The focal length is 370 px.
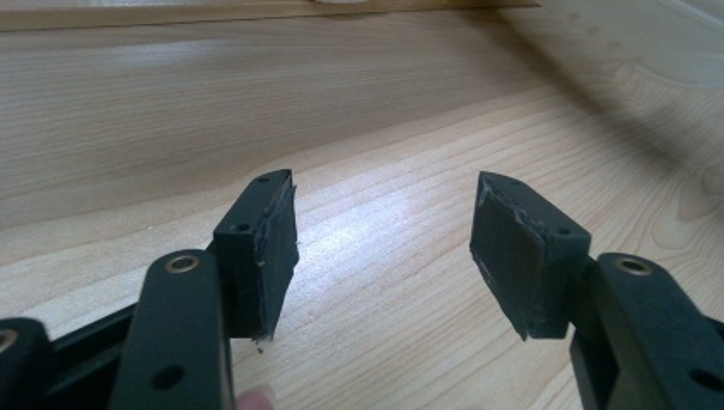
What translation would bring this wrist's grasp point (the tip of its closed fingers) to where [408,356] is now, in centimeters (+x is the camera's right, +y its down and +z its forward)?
(1.3, 6.1, 3.1)

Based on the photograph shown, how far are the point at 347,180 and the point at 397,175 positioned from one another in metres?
0.027

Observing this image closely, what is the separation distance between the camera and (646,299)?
6.2 cm

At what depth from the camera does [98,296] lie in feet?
0.388

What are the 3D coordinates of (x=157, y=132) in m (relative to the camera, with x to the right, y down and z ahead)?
(-0.087, -0.031, 0.157)

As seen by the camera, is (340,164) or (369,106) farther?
(369,106)

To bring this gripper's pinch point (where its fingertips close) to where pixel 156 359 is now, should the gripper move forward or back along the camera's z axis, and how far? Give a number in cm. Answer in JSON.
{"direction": "back", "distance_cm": 5.5}

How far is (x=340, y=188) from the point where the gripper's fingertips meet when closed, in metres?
0.065

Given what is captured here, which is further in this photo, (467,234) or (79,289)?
(467,234)

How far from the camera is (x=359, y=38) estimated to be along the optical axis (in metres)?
0.242

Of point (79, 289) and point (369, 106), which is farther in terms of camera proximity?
point (369, 106)

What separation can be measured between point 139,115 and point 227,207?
5.9 centimetres

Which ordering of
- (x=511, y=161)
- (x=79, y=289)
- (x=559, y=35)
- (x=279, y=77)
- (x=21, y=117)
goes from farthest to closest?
(x=559, y=35) → (x=511, y=161) → (x=279, y=77) → (x=21, y=117) → (x=79, y=289)

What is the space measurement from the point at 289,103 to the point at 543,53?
245 millimetres

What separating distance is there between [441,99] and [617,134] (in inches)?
6.06

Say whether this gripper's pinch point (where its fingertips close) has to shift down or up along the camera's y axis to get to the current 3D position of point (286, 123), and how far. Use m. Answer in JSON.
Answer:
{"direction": "up", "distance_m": 0.035}

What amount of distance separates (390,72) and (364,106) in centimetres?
4.1

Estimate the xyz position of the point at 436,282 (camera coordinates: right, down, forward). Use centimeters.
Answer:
(3.2, 3.3, 16.0)

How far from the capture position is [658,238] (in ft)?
0.745

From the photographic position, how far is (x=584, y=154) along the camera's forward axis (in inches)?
9.93

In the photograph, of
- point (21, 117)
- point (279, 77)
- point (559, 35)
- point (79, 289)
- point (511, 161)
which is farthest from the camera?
point (559, 35)

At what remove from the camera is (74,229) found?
127 mm

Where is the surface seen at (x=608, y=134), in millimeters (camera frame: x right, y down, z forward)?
(187, -54, 278)

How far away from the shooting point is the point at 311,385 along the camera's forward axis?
0.123m

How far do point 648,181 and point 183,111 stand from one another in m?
0.298

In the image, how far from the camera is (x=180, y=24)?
197mm

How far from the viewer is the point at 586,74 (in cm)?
32.3
